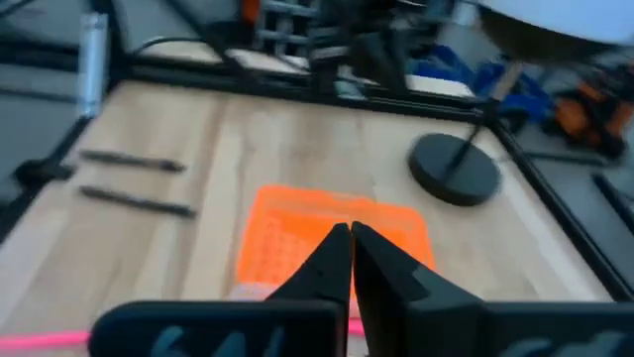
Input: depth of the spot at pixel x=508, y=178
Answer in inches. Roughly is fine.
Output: About 23 inches from the camera.
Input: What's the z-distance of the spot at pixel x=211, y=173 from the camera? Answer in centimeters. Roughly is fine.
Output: Looks like 45 centimeters.
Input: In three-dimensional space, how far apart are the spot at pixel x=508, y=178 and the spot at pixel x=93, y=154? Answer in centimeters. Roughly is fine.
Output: About 67 centimeters, straight-line.
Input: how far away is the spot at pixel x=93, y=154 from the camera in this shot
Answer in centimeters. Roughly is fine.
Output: Close to 43 centimeters.
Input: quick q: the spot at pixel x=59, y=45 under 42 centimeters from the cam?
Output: No.
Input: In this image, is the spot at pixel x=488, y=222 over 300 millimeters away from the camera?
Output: Yes.
